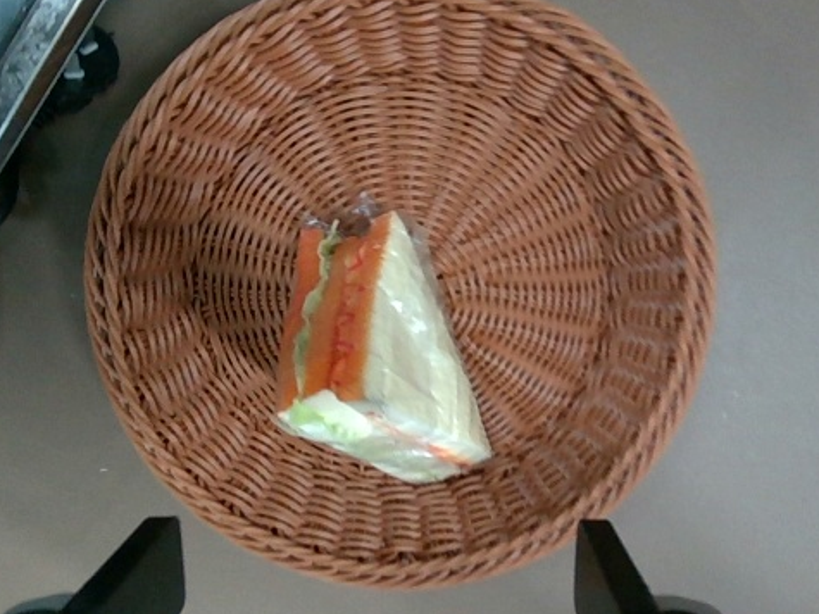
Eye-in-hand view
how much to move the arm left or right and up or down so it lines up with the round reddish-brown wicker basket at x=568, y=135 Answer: Roughly 80 mm right and 112 mm up.
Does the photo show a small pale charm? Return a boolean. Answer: false
